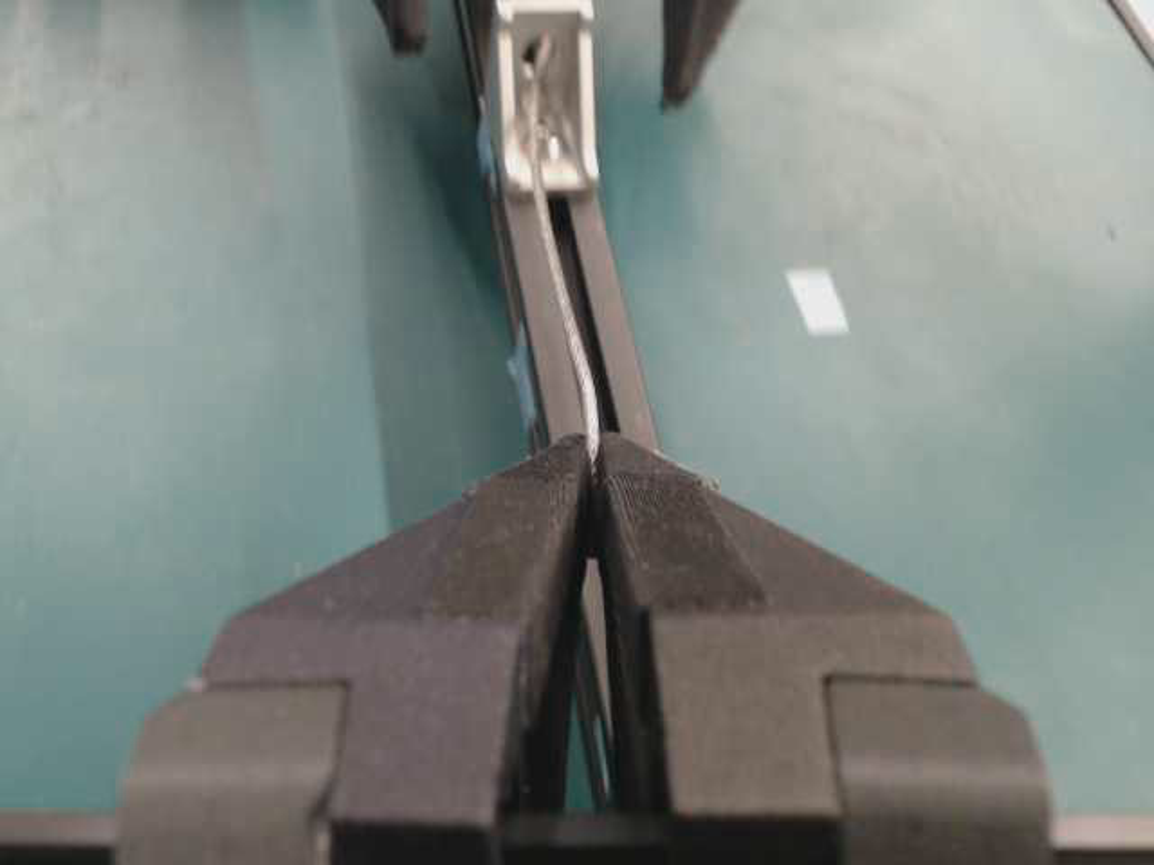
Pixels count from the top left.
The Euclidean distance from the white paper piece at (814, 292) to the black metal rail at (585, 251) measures 0.075 meters.
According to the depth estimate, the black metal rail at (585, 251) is 0.225 meters from the camera.
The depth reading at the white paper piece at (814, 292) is 0.274 meters.
